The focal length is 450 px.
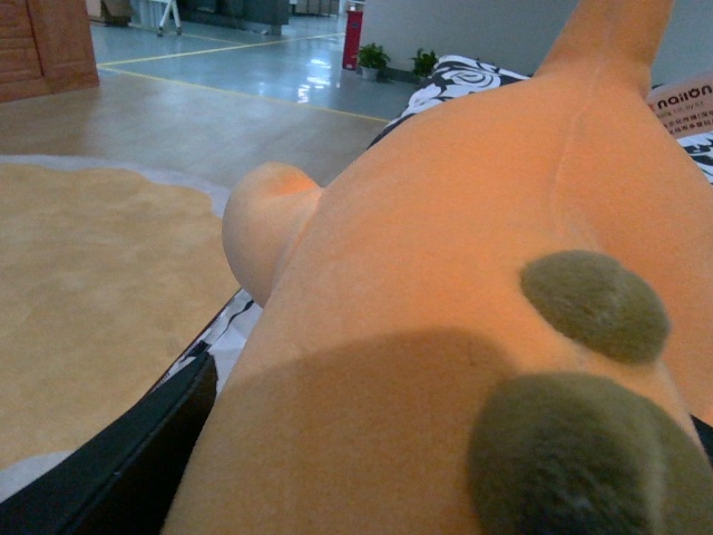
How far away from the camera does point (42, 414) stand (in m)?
0.755

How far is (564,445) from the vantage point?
6.2cm

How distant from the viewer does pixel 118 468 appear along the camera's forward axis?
66 millimetres

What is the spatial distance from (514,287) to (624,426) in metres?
0.025

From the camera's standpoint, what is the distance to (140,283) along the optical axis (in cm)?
101.0

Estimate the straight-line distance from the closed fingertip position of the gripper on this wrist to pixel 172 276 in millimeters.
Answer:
1034

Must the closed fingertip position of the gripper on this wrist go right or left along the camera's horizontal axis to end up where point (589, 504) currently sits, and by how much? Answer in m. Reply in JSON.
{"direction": "right", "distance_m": 0.023}

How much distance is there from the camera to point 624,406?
0.213 ft

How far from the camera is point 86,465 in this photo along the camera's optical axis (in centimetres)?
6.4

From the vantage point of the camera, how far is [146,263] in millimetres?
1068

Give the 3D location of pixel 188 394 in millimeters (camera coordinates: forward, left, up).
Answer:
(82, 31, -22)

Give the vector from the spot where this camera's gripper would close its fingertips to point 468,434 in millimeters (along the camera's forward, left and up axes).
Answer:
(-30, -10, -3)

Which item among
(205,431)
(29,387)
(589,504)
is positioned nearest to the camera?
(589,504)

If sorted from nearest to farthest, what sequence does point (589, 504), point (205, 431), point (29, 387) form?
1. point (589, 504)
2. point (205, 431)
3. point (29, 387)

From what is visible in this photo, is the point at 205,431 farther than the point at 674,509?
Yes

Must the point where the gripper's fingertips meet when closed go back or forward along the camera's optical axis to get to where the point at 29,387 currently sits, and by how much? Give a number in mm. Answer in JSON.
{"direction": "forward", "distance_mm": 690}

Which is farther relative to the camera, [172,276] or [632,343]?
[172,276]

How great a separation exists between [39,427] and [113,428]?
2.821 feet

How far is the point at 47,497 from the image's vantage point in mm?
59

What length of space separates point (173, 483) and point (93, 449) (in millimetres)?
17

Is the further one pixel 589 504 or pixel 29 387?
pixel 29 387

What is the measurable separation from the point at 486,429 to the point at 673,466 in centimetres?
2.5

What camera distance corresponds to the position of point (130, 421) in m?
0.072

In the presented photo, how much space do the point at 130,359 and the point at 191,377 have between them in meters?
0.886

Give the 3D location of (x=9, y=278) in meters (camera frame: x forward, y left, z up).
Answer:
(0.986, 0.780, -0.012)

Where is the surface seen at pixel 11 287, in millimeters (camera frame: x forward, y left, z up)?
(966, 759, -31)
